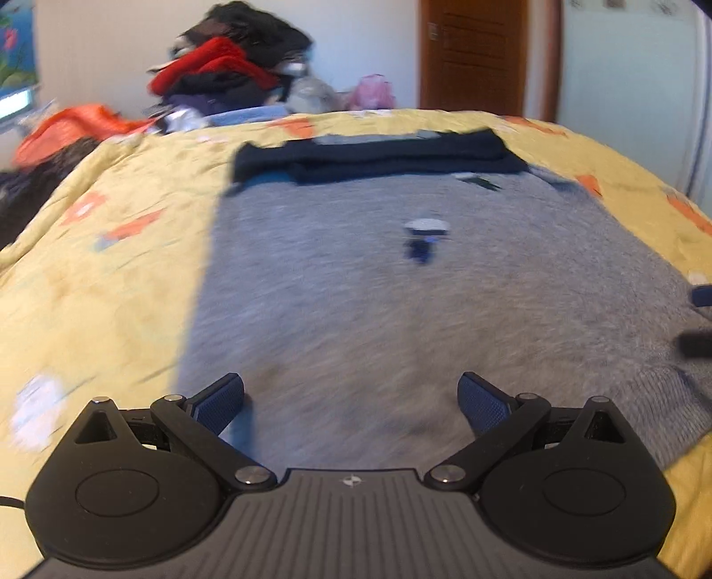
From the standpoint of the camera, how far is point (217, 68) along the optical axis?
1231mm

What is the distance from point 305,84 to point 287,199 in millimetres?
1703

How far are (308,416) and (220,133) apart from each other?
603 millimetres

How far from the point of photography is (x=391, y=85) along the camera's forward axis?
2009 mm

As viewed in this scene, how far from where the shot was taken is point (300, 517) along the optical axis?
0.048 metres

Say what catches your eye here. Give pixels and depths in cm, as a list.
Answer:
- bed (111, 276): 23.8 cm

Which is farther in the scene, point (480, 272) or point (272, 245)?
point (272, 245)

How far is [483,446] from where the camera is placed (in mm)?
68

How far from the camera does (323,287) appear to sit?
0.210 meters

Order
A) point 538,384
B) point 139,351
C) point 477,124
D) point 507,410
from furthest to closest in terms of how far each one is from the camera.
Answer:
1. point 477,124
2. point 139,351
3. point 538,384
4. point 507,410

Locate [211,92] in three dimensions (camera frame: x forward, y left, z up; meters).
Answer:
(1.283, 0.674, 0.971)

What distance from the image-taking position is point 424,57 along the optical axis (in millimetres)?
1855

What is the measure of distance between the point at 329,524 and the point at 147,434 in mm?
66

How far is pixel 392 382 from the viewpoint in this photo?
0.506 ft

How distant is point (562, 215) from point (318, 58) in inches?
87.48

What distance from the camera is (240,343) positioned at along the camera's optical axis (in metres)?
0.177

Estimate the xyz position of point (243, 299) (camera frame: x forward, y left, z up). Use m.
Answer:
(0.205, 0.069, -0.002)
